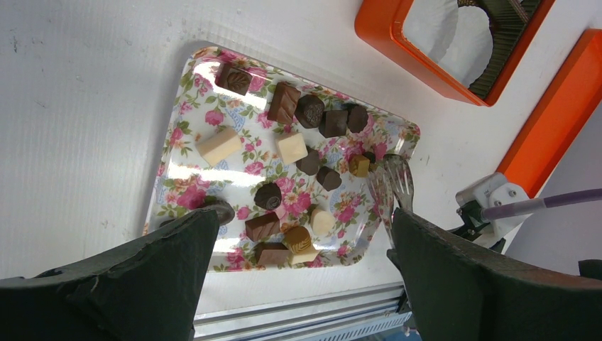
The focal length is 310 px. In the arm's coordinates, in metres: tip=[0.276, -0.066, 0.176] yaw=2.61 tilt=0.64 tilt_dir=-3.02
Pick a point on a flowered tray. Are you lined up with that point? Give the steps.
Flowered tray: pixel (211, 109)
Spot straight below the gripper: (211, 118)
Error right in the picture ≈ 0.001 m
Error up in the picture ≈ 0.008 m
Picture right, in the arm's axes = (cos(yaw), sin(yaw)) = (cos(2.61), sin(2.61)) = (-0.862, 0.507)
Picture up, in the arm's axes = (-sin(yaw), cos(yaw)) = (-0.507, -0.862)
Move = error right × picture right + error up × picture up = 0.001 × (-0.862, 0.507) + 0.008 × (-0.507, -0.862) = (-0.005, -0.006) m
New position = tip + move = (0.276, -0.066) + (-0.005, -0.006) = (0.271, -0.072) m
Distance to move = √((-0.005)² + (-0.006)²) = 0.008 m
Lined up (within 0.02 m)? 0.008 < 0.02, so yes
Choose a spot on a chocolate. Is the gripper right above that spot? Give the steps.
Chocolate: pixel (285, 99)
Spot straight below the gripper: (211, 118)
Error right in the picture ≈ 0.065 m
Error up in the picture ≈ 0.012 m
Picture right, in the arm's axes = (cos(yaw), sin(yaw)) = (cos(2.61), sin(2.61)) = (-0.862, 0.507)
Picture up, in the arm's axes = (-sin(yaw), cos(yaw)) = (-0.507, -0.862)
Move = error right × picture right + error up × picture up = 0.065 × (-0.862, 0.507) + 0.012 × (-0.507, -0.862) = (-0.062, 0.023) m
New position = tip + move = (0.276, -0.066) + (-0.062, 0.023) = (0.214, -0.043) m
Distance to move = √((-0.062)² + 0.023²) = 0.066 m
Lined up (within 0.02 m)? 0.066 ≥ 0.02, so no
